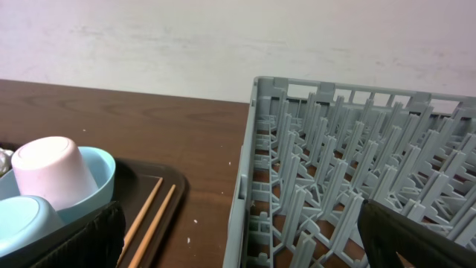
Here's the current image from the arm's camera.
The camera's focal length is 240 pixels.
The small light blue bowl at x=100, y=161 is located 277 mm from the end effector's fingertips.
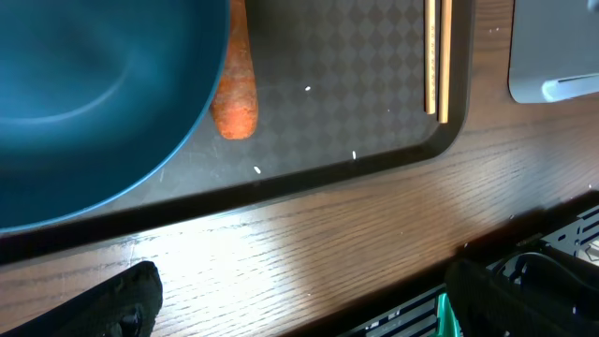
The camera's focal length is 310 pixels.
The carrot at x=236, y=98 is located 115 mm from the end effector's fingertips.
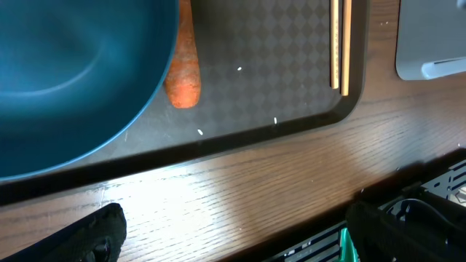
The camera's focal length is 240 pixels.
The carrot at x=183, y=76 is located 115 mm from the end effector's fingertips.
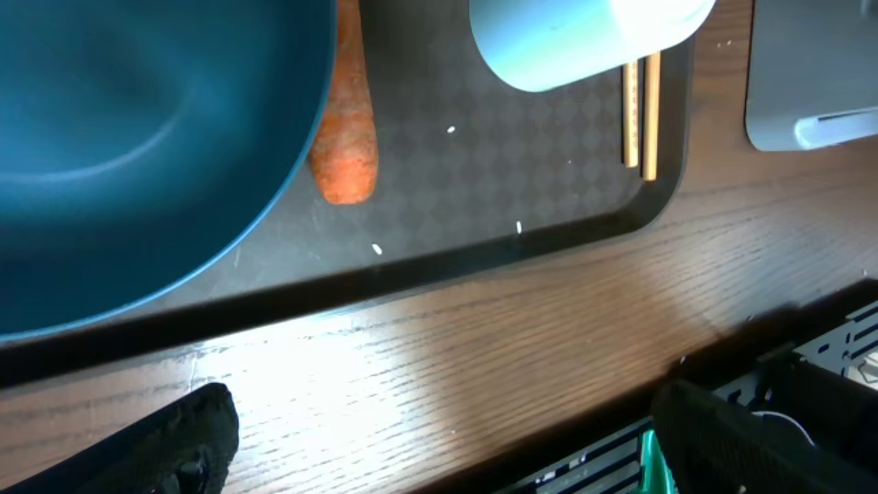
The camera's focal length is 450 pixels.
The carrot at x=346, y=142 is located 116 mm from the end effector's fingertips.
